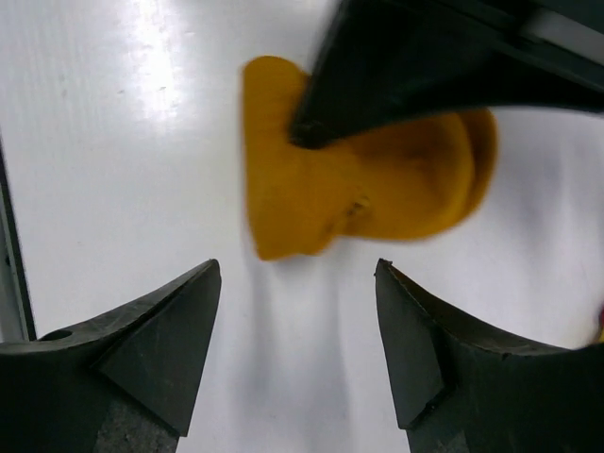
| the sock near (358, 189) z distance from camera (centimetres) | 16.5 |
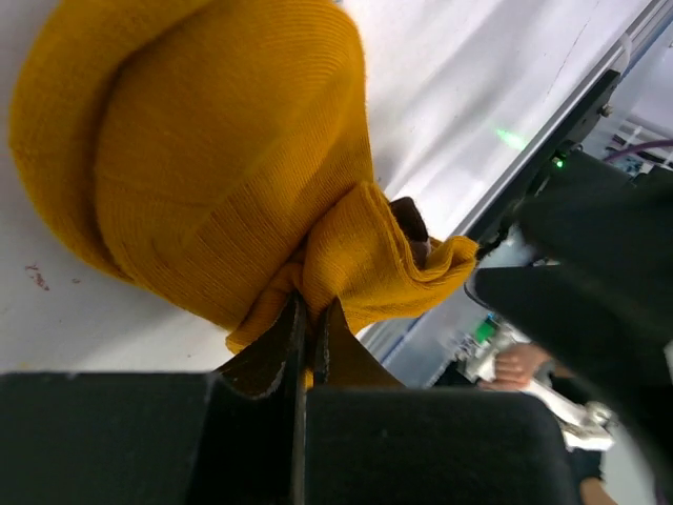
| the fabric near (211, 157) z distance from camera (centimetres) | 8.8 |
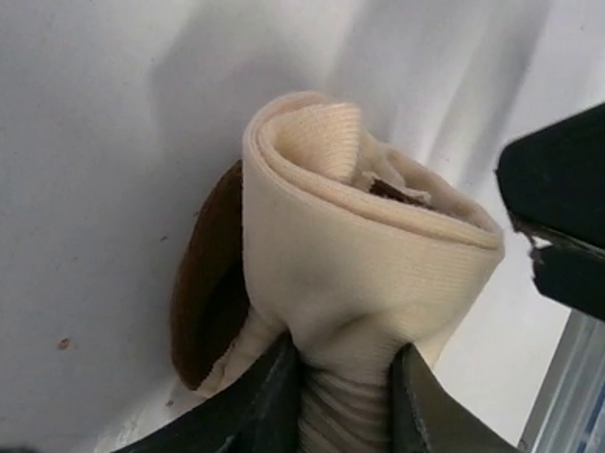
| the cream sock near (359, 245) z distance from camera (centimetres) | 11.6 |
